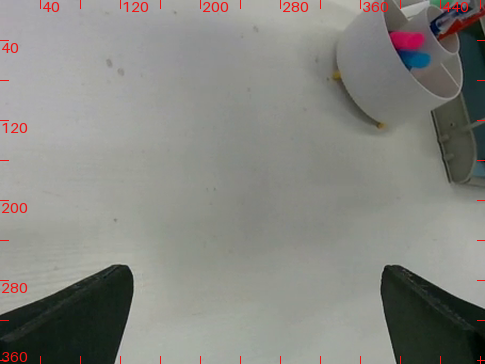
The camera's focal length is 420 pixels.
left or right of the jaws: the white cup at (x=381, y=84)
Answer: right
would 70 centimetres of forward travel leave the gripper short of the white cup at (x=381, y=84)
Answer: no
